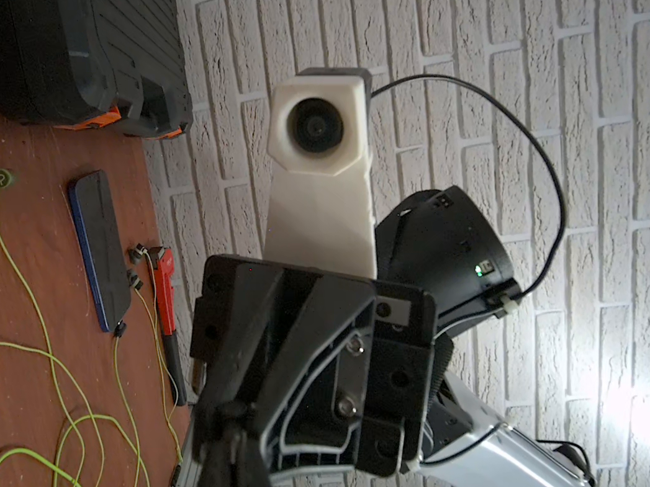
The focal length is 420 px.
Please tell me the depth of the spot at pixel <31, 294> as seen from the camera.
0.268 meters
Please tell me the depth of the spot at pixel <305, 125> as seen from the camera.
0.167 meters
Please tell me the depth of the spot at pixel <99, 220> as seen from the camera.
0.372 meters
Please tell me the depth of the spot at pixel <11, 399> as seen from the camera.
0.238 meters
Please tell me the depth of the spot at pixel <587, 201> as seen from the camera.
0.722 meters
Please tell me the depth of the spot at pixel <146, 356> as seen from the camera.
0.476 meters
